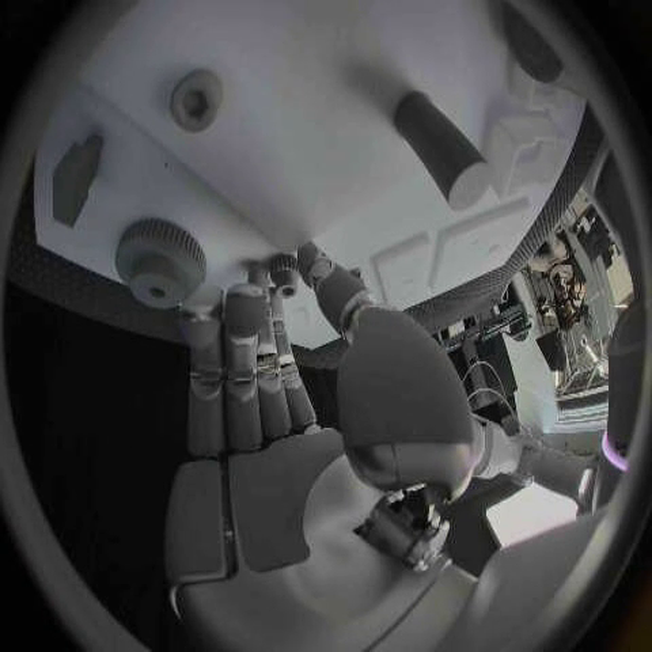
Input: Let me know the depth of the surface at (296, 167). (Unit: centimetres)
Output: 6.6 centimetres.
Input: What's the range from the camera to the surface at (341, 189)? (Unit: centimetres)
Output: 8.0 centimetres.
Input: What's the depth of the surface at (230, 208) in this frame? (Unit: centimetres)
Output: 8.4 centimetres.
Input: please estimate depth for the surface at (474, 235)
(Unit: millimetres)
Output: 132 millimetres.
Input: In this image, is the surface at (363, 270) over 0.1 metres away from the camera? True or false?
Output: True.
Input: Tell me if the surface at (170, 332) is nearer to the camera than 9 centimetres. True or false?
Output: False.
